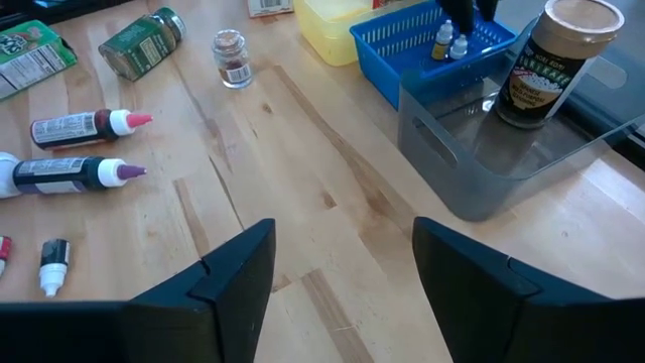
**Question:** If the robot turns its camera a little to the right, does the white cap at (54, 270) move toward the middle of the view?
**Answer:** No.

**Question:** If something were placed exactly halfway between the white cap at (54, 270) and the jar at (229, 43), would it appear to the right of the white cap at (54, 270)?
**Answer:** Yes.

**Question:** Relative to the jar, does the gripper go away from or toward it when sliding slightly left in the camera's view?
**Answer:** Toward.

**Question:** Scanning the photo from top to bottom, which of the white cap at (54, 270) or the jar would you reach last?
**Answer:** The white cap.

